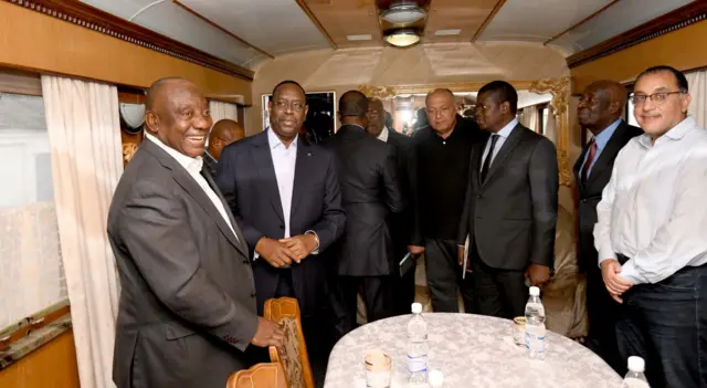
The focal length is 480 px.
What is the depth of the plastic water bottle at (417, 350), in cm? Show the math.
Edge pixels: (417, 302), (418, 387)
Physical size ~ 27.3 cm
Apparent size = sqrt((418 - 417)**2 + (387 - 302)**2) = 85 px
Depth = focal length * physical size / apparent size = 480 * 27.3 / 85 = 154.2 cm
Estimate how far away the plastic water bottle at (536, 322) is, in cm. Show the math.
Edge pixels: (534, 286), (537, 358)
Physical size ~ 25.8 cm
Apparent size = sqrt((537 - 534)**2 + (358 - 286)**2) = 72 px
Depth = focal length * physical size / apparent size = 480 * 25.8 / 72 = 172.0 cm
